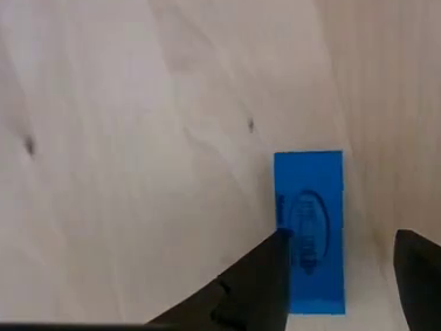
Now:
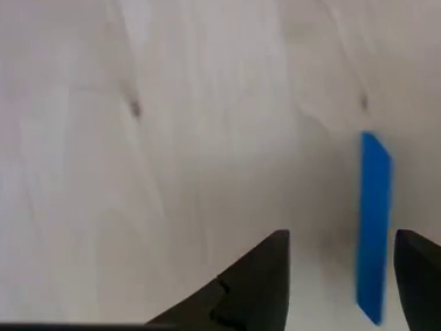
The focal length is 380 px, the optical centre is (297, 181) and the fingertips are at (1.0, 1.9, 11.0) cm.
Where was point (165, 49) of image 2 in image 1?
[55, 87]
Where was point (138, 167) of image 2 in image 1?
[37, 204]
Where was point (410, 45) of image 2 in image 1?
[289, 68]
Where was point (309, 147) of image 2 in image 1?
[204, 172]
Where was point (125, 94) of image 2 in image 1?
[20, 133]
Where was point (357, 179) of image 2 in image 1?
[257, 198]
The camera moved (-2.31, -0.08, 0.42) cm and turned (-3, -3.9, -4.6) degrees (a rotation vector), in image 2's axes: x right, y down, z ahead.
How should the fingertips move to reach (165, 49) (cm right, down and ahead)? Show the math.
In image 1: (55, 87)
Lens distortion: small
Corrected for the turn = (55, 87) rotated by (3, 3.9, 4.6) degrees = (95, 52)
Parallax in x = 95 - 165 = -70 px
Pixels from centre = 95 - 297 = -202 px
Depth = (focal length * move right - pixels from centre * move ahead) / parallax = (380 * (-2.31) - (-202) * 0.42) / (-70) = (-877.8 - (-84.84)) / (-70) = -792.96 / (-70) = 11.3 cm
Right of the camera = (x - centre x) * depth / focal length = (165 - 297) * 11.3 / 380 = -3.9 cm
Down from the camera = (y - centre y) * depth / focal length = (49 - 181) * 11.3 / 380 = -3.9 cm
From the fingertips = (right, down, depth) - fingertips = (-3.9, -3.9, 11.3) - (1.0, 1.9, 11.0) = (-4.9, -5.8, 0.3) cm
Would the fingertips close on that exact spot? no
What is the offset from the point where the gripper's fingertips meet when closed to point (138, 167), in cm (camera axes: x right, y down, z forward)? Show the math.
In image 1: (37, 204)
Lens distortion: small
Corrected for the turn = (37, 204) rotated by (3, 3.9, 4.6) degrees = (73, 165)
Parallax in x = 73 - 138 = -65 px
Pixels from centre = 73 - 297 = -224 px
Depth = (focal length * move right - pixels from centre * move ahead) / parallax = (380 * (-2.31) - (-224) * 0.42) / (-65) = (-877.8 - (-94.08)) / (-65) = -783.72 / (-65) = 12.1 cm
Right of the camera = (x - centre x) * depth / focal length = (138 - 297) * 12.1 / 380 = -5.1 cm
Down from the camera = (y - centre y) * depth / focal length = (167 - 181) * 12.1 / 380 = -0.4 cm
From the fingertips = (right, down, depth) - fingertips = (-5.1, -0.4, 12.1) - (1.0, 1.9, 11.0) = (-6.1, -2.3, 1.1) cm
Would the fingertips close on that exact spot? no
